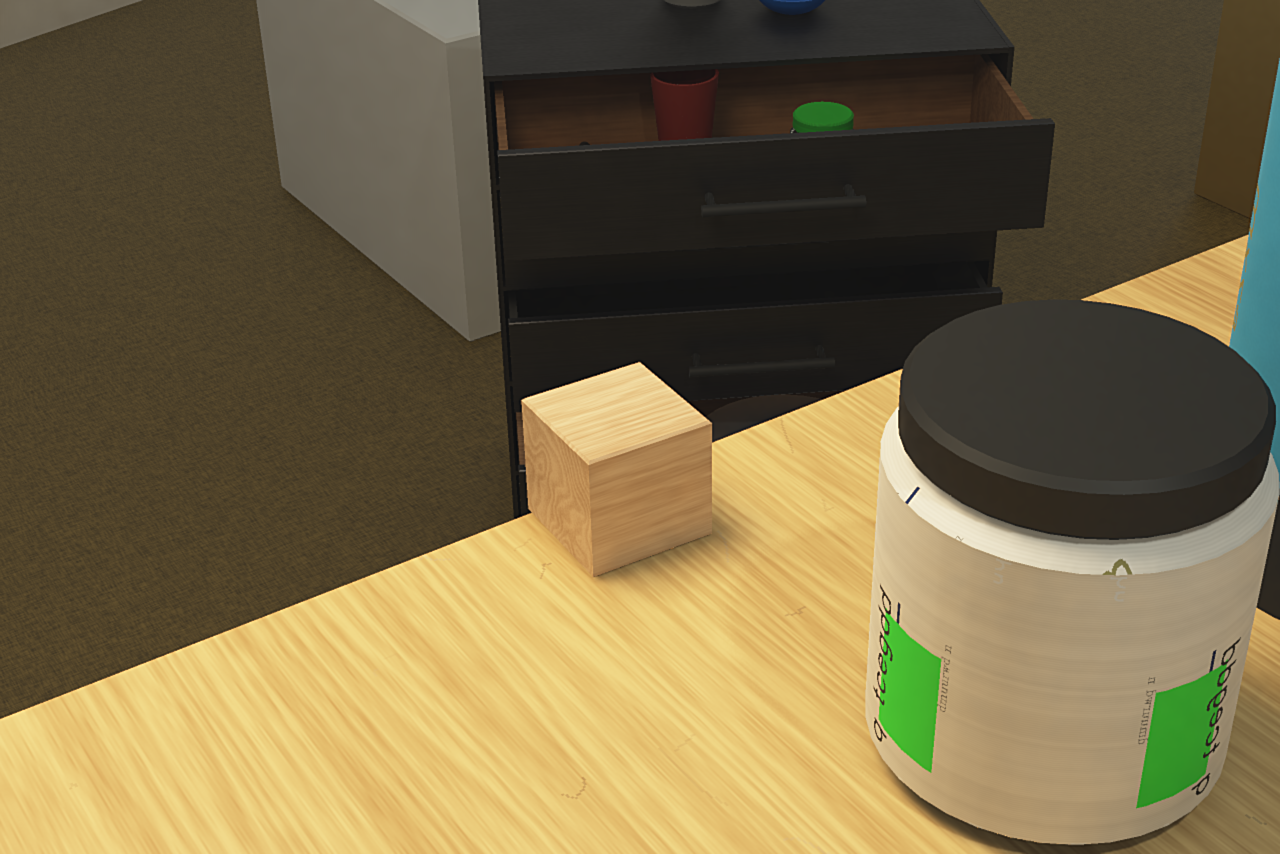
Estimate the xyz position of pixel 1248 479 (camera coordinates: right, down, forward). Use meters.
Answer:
(0.130, 0.011, 0.389)

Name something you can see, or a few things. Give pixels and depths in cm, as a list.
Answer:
- cube [618,467]: 50.9 cm

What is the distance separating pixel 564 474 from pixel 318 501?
1697 millimetres

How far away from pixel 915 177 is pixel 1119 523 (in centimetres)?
132.6

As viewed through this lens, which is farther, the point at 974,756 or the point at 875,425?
the point at 875,425

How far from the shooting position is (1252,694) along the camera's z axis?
18.77 inches

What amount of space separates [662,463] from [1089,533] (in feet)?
0.529

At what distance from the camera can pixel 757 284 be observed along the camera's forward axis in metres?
2.113

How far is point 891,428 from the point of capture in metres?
0.429

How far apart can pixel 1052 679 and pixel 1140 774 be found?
0.121 feet

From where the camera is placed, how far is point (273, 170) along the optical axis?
298.1 cm

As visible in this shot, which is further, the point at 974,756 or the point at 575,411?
the point at 575,411

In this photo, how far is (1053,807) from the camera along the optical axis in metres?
0.419

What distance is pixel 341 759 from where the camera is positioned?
463mm

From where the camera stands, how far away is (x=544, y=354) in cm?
185.6

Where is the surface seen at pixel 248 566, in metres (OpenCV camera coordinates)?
(-0.443, 0.158, 2.070)

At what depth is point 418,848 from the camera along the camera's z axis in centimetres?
43.6

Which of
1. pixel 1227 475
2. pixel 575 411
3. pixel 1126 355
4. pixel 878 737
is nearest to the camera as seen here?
pixel 1227 475
